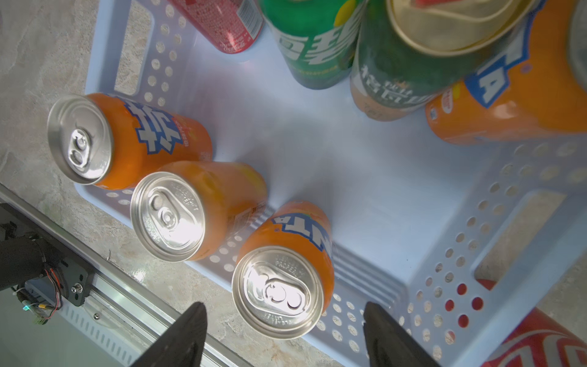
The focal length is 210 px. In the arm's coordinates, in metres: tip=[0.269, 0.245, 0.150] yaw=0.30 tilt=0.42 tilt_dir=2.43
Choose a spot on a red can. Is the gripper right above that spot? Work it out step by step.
Red can: pixel (229, 20)
Going straight down, the gripper lands at: (294, 286)
Offset right in the image ~ -0.068 m
Offset up in the image ~ 0.174 m
Image right, in the arm's axes = (cos(yaw), sin(yaw)) = (cos(0.30), sin(0.30)) = (0.955, 0.296)
Image up, in the arm's axes = (-sin(yaw), cos(yaw)) = (-0.296, 0.955)
Move = offset right * image right + offset up * image up = -0.068 * (0.955, 0.296) + 0.174 * (-0.296, 0.955) = (-0.116, 0.146) m
New position = tip + move = (0.269, 0.245) + (-0.116, 0.146) = (0.153, 0.391) m
Distance to move = sqrt((-0.116)**2 + 0.146**2) = 0.186 m
Lined up (within 0.02 m)? 0.186 >= 0.02, so no
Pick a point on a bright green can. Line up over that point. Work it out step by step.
Bright green can: pixel (315, 27)
Going straight down, the gripper lands at: (294, 286)
Offset right in the image ~ 0.007 m
Offset up in the image ~ 0.129 m
Image right, in the arm's axes = (cos(yaw), sin(yaw)) = (cos(0.30), sin(0.30)) = (0.955, 0.296)
Image up, in the arm's axes = (-sin(yaw), cos(yaw)) = (-0.296, 0.955)
Move = offset right * image right + offset up * image up = 0.007 * (0.955, 0.296) + 0.129 * (-0.296, 0.955) = (-0.031, 0.125) m
New position = tip + move = (0.269, 0.245) + (-0.031, 0.125) = (0.238, 0.370) m
Distance to move = sqrt((-0.031)**2 + 0.125**2) = 0.129 m
Lined up before the move (within 0.02 m)? 0.129 >= 0.02, so no
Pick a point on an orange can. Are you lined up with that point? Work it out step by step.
Orange can: pixel (115, 138)
Going straight down, the gripper lands at: (294, 286)
Offset right in the image ~ -0.119 m
Offset up in the image ~ 0.079 m
Image right, in the arm's axes = (cos(yaw), sin(yaw)) = (cos(0.30), sin(0.30)) = (0.955, 0.296)
Image up, in the arm's axes = (-sin(yaw), cos(yaw)) = (-0.296, 0.955)
Move = offset right * image right + offset up * image up = -0.119 * (0.955, 0.296) + 0.079 * (-0.296, 0.955) = (-0.137, 0.040) m
New position = tip + move = (0.269, 0.245) + (-0.137, 0.040) = (0.132, 0.285) m
Distance to move = sqrt((-0.137)**2 + 0.040**2) = 0.143 m
Lined up (within 0.02 m)? 0.143 >= 0.02, so no
